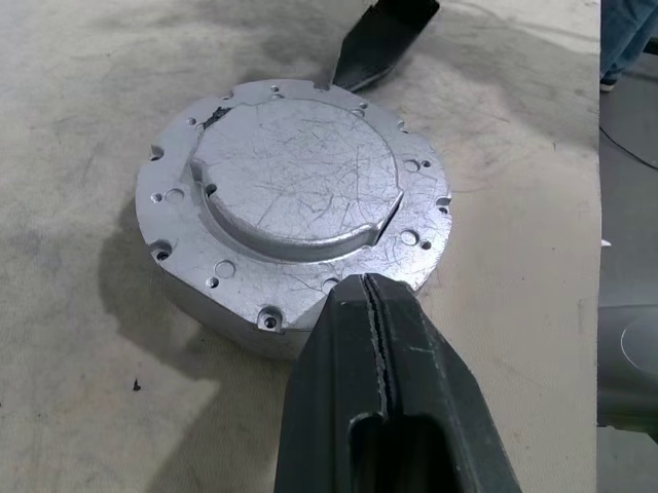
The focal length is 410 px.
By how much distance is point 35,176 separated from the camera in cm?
15.0

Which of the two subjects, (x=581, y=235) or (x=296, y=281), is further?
(x=581, y=235)

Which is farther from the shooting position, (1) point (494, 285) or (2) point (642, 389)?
(2) point (642, 389)

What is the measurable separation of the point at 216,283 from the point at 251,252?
0.012m

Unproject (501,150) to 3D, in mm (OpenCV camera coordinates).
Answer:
(78, -45, 183)

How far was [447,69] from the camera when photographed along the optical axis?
215 millimetres

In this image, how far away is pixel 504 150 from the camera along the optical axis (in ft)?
0.601

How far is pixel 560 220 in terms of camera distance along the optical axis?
162mm

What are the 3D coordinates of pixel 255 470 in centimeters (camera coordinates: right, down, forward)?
(-2.0, 5.9, 10.6)

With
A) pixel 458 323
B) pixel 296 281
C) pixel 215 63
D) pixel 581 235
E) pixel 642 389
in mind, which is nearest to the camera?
pixel 296 281

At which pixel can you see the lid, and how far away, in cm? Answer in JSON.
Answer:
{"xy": [293, 185], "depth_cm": 11.2}

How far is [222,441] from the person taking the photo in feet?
0.357

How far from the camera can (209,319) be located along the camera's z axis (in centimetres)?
11.7

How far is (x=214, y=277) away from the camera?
101mm

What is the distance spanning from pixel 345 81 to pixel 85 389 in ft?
0.522

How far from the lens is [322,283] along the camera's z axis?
0.103 metres

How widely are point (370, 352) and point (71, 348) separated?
0.099 meters

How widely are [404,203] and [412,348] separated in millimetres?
61
